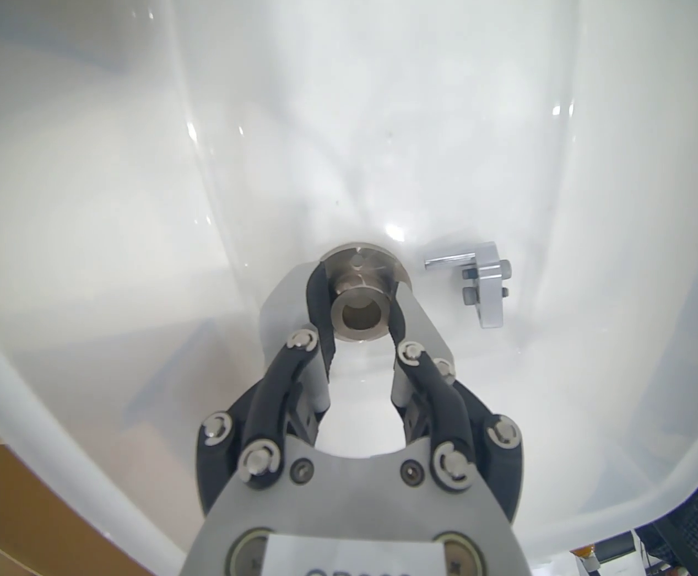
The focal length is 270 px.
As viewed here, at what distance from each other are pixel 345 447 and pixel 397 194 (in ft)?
0.577

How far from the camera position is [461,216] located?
0.425 feet

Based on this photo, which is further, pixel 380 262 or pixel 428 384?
pixel 380 262

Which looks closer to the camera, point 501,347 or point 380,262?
point 380,262

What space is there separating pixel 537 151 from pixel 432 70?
6.1cm

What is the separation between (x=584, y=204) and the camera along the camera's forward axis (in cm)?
13.1

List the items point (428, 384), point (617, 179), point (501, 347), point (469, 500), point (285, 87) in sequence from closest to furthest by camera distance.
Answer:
point (469, 500) < point (428, 384) < point (285, 87) < point (617, 179) < point (501, 347)

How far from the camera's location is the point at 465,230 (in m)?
0.133

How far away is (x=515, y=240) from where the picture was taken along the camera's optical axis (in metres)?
0.138

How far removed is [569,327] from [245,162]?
20.8 centimetres

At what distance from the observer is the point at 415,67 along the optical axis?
102mm

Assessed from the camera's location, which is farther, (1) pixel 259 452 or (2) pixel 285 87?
(2) pixel 285 87

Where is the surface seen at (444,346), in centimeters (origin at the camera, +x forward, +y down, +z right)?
(9.7, 2.2, 3.5)

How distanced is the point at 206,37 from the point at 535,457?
0.346 metres

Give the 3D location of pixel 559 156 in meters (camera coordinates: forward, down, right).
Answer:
(0.121, -0.062, 0.100)

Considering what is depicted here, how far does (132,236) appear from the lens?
118 mm

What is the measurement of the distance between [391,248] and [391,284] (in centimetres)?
1.8

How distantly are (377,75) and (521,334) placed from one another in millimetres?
162

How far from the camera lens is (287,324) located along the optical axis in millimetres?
105

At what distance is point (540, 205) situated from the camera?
0.428 feet

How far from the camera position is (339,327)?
13.2cm

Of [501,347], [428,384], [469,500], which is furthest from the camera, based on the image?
[501,347]

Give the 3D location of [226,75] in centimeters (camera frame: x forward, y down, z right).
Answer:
(9.7, -8.3, -4.7)
